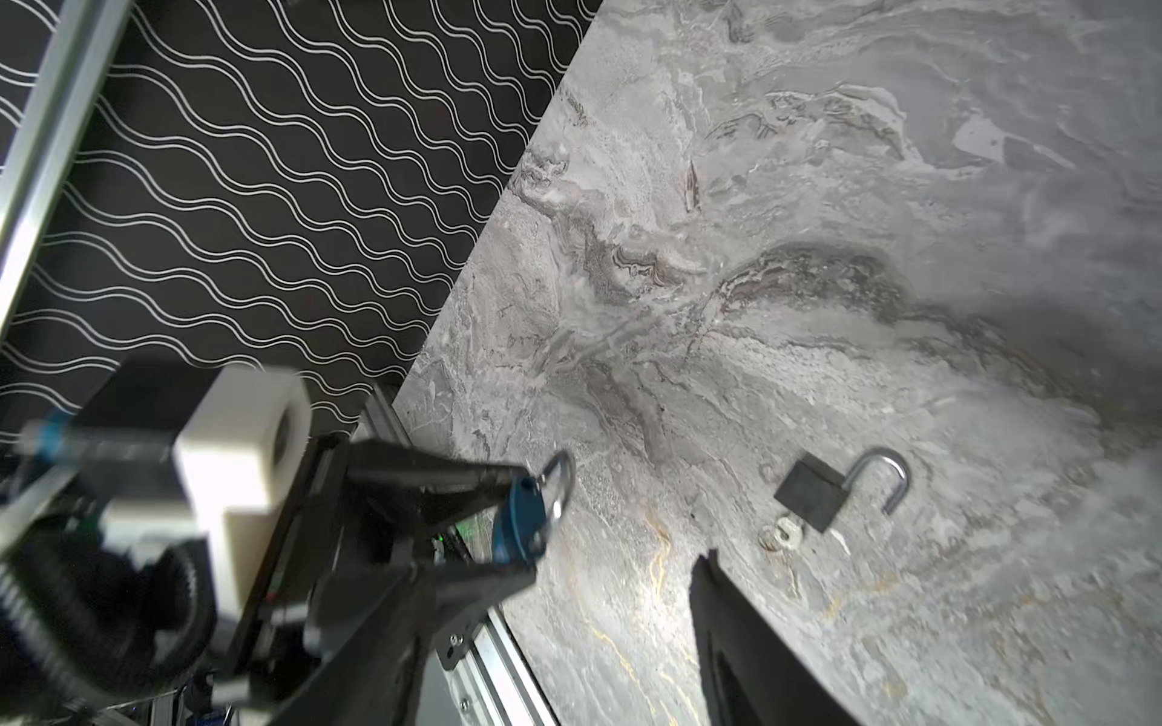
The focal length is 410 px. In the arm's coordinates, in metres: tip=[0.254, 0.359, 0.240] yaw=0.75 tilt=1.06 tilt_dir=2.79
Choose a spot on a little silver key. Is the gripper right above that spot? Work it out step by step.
Little silver key: at (782, 536)
Where the gripper would land: (781, 558)
Error right in the image ~ 0.005 m
Error up in the image ~ 0.012 m
Image right, in the arm's axes = (cos(yaw), sin(yaw)) = (cos(0.75), sin(0.75)) = (0.732, 0.682)
Image up, in the arm's axes = (-sin(yaw), cos(yaw)) = (-0.682, 0.732)
Move = error right * image right + error up * image up = 0.005 * (0.732, 0.682) + 0.012 * (-0.682, 0.732) = (-0.005, 0.012) m
Target = tip + move = (0.254, 0.359) + (-0.005, 0.012) = (0.249, 0.371) m
Distance to move = sqrt((-0.005)**2 + 0.012**2) = 0.013 m
Lined up (within 0.02 m)? 0.013 < 0.02, so yes
